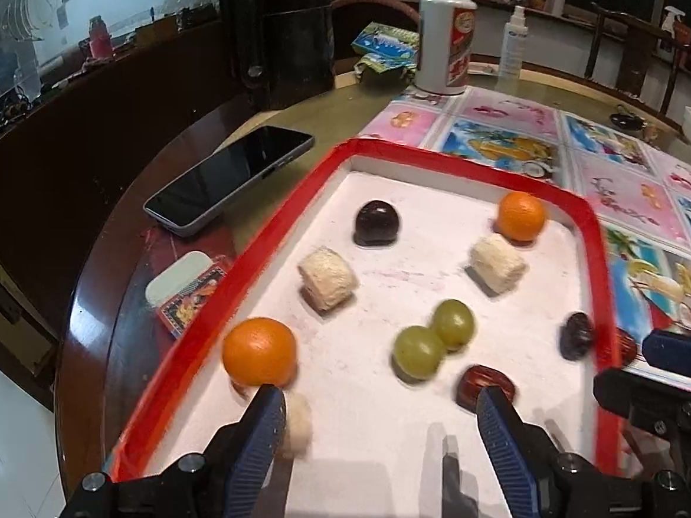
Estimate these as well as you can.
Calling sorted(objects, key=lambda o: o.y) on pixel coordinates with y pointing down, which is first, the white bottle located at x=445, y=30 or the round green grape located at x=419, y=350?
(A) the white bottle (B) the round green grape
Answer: A
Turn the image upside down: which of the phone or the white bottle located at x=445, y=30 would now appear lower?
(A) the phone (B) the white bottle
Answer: B
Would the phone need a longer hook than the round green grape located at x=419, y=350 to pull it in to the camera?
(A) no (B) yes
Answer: B
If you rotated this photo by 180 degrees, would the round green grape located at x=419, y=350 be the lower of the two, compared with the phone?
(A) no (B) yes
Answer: A
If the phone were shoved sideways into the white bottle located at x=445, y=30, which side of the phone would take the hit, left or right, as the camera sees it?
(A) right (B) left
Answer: A
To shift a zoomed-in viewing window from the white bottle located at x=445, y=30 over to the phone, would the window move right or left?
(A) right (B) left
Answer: B
